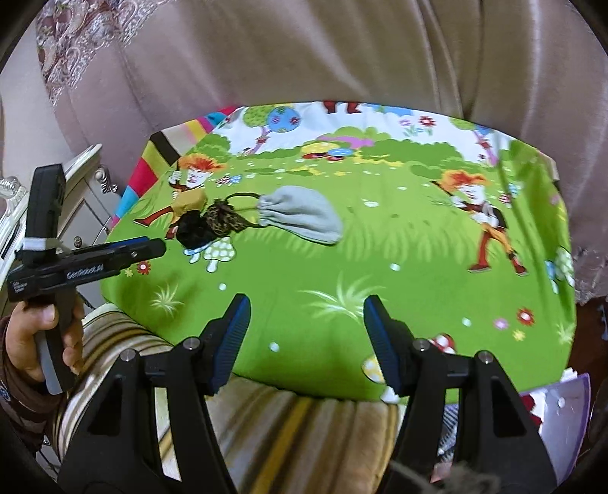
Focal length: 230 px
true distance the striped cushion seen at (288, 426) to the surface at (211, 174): 0.52 m
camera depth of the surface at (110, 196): 0.47 m
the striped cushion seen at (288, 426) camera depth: 0.14 m
